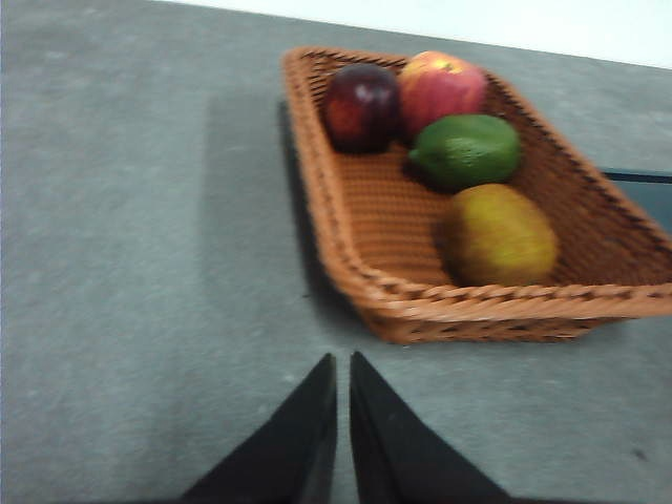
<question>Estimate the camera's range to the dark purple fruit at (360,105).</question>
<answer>The distance between the lens and the dark purple fruit at (360,105) is 35 centimetres.</answer>
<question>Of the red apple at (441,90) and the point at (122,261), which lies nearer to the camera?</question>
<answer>From the camera's viewpoint, the closer of the red apple at (441,90) and the point at (122,261) is the point at (122,261).</answer>
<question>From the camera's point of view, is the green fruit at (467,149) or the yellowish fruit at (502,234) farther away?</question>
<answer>In terms of distance to the camera, between the yellowish fruit at (502,234) and the green fruit at (467,149) the larger belongs to the green fruit.</answer>
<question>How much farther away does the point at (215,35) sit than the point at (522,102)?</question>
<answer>The distance from the camera to the point at (215,35) exceeds that to the point at (522,102) by 17 centimetres.</answer>
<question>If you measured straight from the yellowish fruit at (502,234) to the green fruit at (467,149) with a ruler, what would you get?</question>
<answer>Taking depth into account, the yellowish fruit at (502,234) and the green fruit at (467,149) are 10 centimetres apart.</answer>
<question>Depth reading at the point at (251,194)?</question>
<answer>The camera sees the point at (251,194) at a depth of 33 centimetres.</answer>
